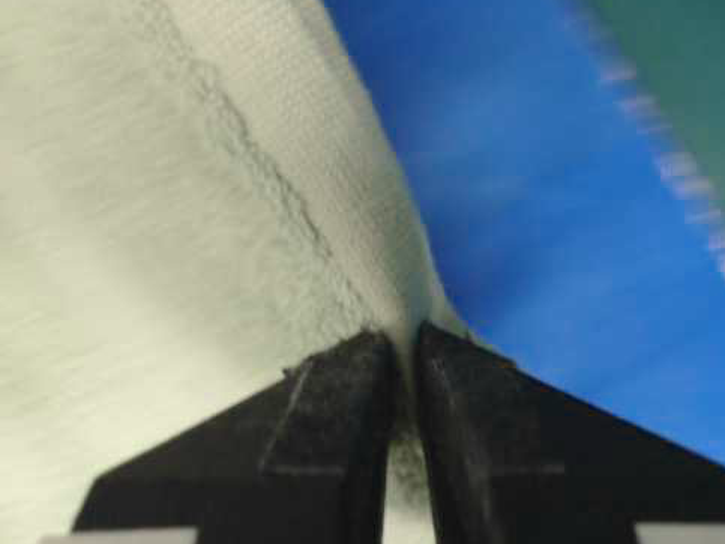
**Where along the depth axis is the surface at x=673, y=532, counting from the camera?**
Approximately 7.8cm.

**What's the camera's distance to the surface at x=365, y=429?**
Approximately 10.3cm.

**Please tell me the depth of the surface at x=581, y=212 as seen from the camera.**
Roughly 25.6cm from the viewpoint.

**Compare the depth of the surface at x=467, y=511 and the surface at x=574, y=362; which is closer to the camera?**
The surface at x=467, y=511, by the look of it.

**how far away is the surface at x=682, y=374 from the camera in this shot**
I'd estimate 26.4cm.

**What's the distance from my viewpoint to the surface at x=608, y=442?**
That's 9.5cm.

**Please give distance of the surface at x=673, y=532 from the surface at x=574, y=362.**
About 18.3cm.

